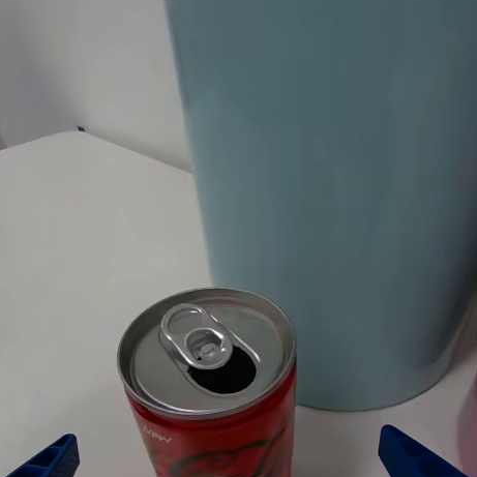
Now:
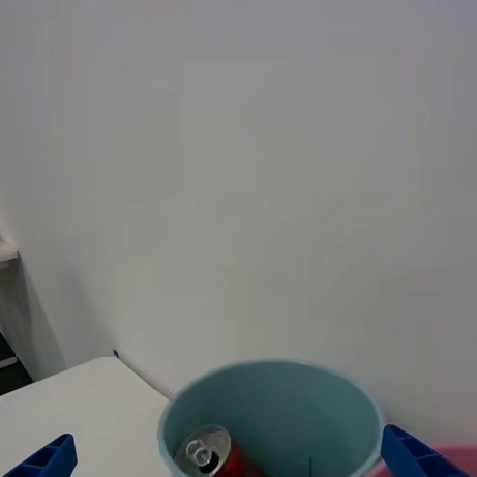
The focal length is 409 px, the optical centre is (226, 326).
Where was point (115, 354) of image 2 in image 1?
[80, 130]
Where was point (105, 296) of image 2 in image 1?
[54, 32]
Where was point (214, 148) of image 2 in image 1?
out of view
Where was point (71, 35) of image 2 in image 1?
out of view
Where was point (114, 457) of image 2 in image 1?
[82, 212]
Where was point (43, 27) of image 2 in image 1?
out of view
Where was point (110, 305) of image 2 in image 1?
[63, 46]
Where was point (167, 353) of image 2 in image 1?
[146, 81]
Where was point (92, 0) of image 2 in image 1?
out of view
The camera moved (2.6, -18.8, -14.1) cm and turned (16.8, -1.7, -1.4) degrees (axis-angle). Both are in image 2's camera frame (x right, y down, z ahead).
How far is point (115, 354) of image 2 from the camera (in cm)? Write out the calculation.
Same point in image 1: (80, 130)
Lens distortion: small
Without the rotation = (80, 130) rotated by (-16.8, 1.7, 1.4) degrees = (109, 261)
Disparity in y = 261 - 354 = -93 px
Pixels from centre = 261 - 326 = -65 px
Depth = (focal length · move down - pixels from centre · move ahead) / disparity = (409 · (-18.8) - (-65) · (-14.1)) / (-93) = (-7689.2 - 916.5) / (-93) = -8605.7 / (-93) = 92.5 cm
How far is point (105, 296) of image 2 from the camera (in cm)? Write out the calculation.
Same point in image 1: (54, 32)
Lens distortion: too large to triangulate
Depth by eye ≈ 84.8 cm
